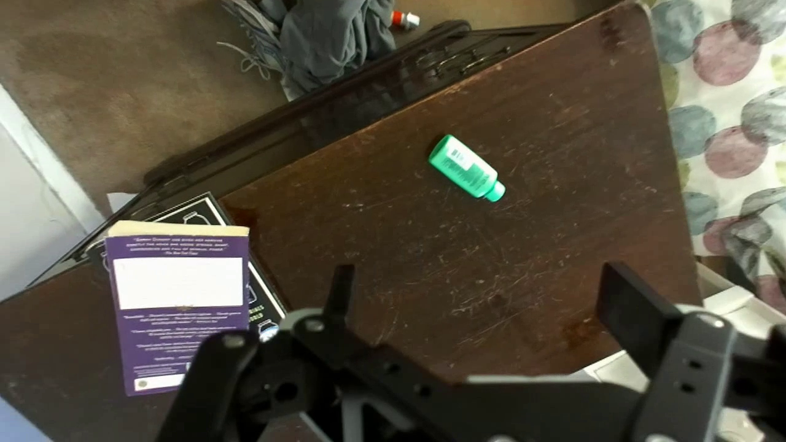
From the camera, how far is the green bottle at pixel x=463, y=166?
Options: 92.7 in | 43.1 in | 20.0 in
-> 20.0 in
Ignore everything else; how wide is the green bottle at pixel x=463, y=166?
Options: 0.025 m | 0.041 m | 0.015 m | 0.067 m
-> 0.041 m
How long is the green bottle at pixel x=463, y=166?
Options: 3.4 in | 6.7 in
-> 3.4 in
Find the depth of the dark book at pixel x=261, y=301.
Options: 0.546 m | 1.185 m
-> 0.546 m
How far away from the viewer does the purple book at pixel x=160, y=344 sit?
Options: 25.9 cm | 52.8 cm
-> 52.8 cm
